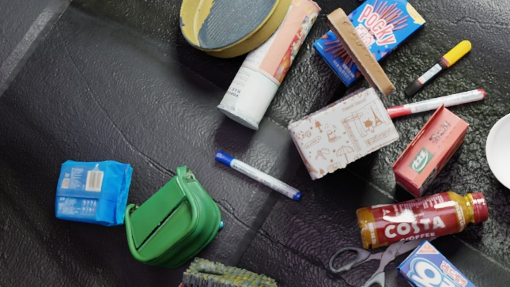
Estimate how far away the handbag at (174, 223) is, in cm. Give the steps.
Edge pixels: (131, 254), (209, 195)
Real size ≈ 14.5 cm
Apparent size = √((209 - 131)² + (254 - 195)²) = 98 px
Focal length ≈ 730 px
Distance = focal length · real size / apparent size = 730 · 14.5 / 98 = 108.0 cm
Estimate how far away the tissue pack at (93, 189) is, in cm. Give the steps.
Edge pixels: (55, 193), (128, 193)
Real size ≈ 11.1 cm
Apparent size = 128 - 55 = 73 px
Distance = focal length · real size / apparent size = 730 · 11.1 / 73 = 111.0 cm
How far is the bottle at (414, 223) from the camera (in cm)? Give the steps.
Edge pixels: (359, 230), (486, 205)
Real size ≈ 17.9 cm
Apparent size = √((486 - 359)² + (230 - 205)²) = 129 px
Distance = focal length · real size / apparent size = 730 · 17.9 / 129 = 101.3 cm
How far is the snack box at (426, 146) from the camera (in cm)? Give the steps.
Edge pixels: (457, 116), (400, 186)
Real size ≈ 12.5 cm
Apparent size = √((457 - 400)² + (186 - 116)²) = 90 px
Distance = focal length · real size / apparent size = 730 · 12.5 / 90 = 101.4 cm
